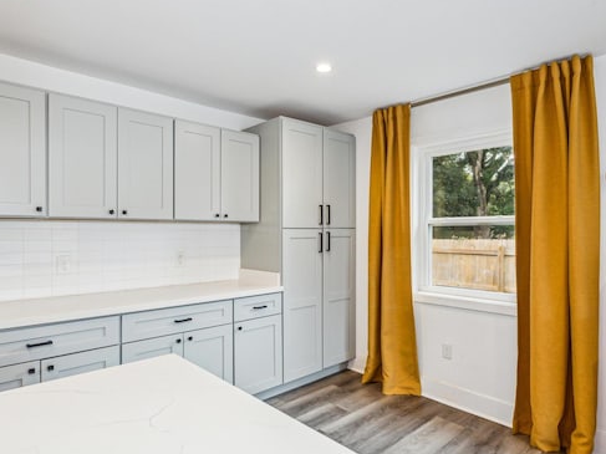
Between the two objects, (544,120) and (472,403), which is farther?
(472,403)

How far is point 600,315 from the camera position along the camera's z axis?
2.25m

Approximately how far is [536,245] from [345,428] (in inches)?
68.3

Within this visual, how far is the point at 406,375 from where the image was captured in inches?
125

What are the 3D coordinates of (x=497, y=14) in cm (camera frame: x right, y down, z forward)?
(95, -104, 188)

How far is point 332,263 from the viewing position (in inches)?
139

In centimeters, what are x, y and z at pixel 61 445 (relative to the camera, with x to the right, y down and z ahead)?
(-52, 47, 85)

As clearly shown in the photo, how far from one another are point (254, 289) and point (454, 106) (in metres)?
2.09

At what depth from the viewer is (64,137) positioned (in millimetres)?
2406

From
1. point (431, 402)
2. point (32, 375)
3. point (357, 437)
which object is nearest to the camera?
point (32, 375)

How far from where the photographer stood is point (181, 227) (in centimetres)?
321

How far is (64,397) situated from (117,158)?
1.85 metres

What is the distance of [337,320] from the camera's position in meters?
3.57

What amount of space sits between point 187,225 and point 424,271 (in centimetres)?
204

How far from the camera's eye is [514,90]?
2.53 meters

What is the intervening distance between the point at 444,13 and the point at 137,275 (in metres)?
2.63

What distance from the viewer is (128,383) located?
1.19 m

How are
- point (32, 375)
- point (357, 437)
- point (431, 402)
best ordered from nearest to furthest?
point (32, 375), point (357, 437), point (431, 402)

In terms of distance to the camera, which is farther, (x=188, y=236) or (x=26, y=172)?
(x=188, y=236)

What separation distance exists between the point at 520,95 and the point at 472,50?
53cm

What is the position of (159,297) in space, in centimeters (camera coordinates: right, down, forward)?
(-93, 47, 259)

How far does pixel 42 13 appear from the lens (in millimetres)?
1971
